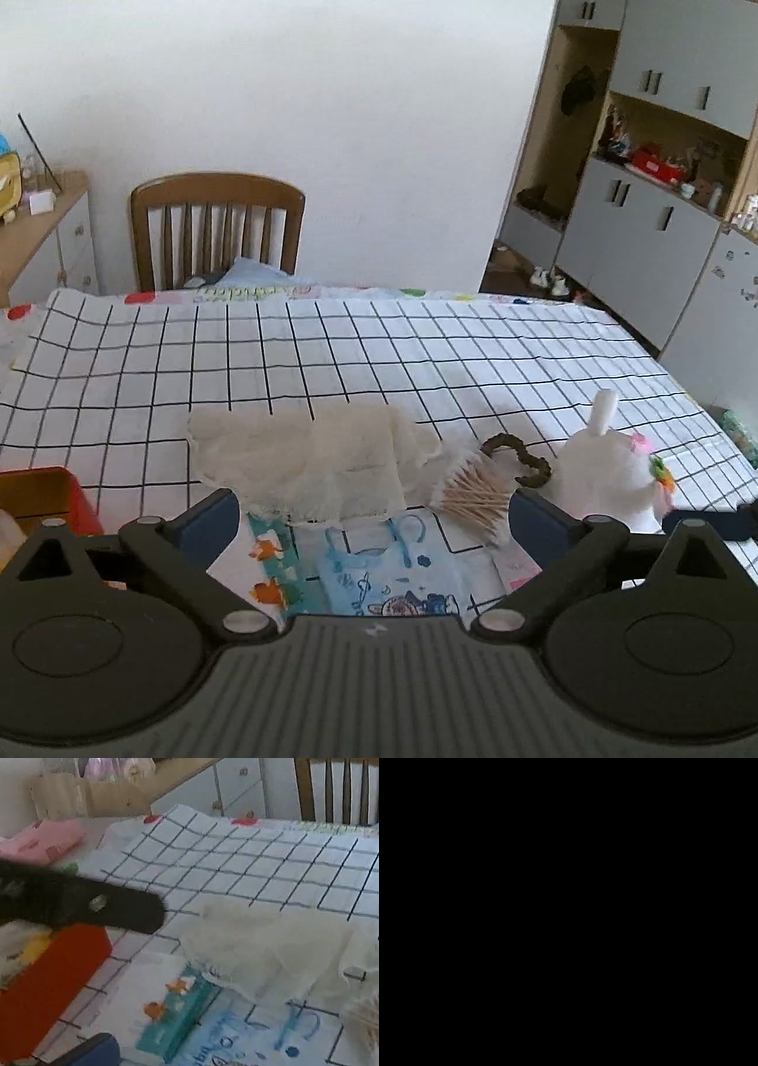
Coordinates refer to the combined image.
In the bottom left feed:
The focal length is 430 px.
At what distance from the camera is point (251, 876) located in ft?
1.80

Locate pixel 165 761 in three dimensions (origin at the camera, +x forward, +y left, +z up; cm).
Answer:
(109.9, 7.2, 39.7)

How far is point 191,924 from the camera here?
0.48 m

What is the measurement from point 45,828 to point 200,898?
0.46m

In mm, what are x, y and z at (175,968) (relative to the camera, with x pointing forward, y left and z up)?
(394, 14, -51)

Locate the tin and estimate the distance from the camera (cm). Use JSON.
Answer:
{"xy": [38, 982], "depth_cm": 38.1}

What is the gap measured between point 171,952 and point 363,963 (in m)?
0.20

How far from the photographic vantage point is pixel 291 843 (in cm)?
60.3

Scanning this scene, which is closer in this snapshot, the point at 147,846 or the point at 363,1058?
the point at 363,1058

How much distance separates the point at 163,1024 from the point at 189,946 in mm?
96

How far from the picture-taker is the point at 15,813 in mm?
982

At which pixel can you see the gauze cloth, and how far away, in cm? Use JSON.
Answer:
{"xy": [283, 942], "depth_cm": 37.0}

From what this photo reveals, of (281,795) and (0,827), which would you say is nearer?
(0,827)

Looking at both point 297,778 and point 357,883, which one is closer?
point 357,883

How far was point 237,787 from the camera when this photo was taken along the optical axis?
1.17 metres

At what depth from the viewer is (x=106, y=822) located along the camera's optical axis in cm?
85.3

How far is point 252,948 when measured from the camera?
0.37 meters

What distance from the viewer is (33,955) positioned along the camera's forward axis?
43.4cm

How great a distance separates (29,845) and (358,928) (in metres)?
0.64
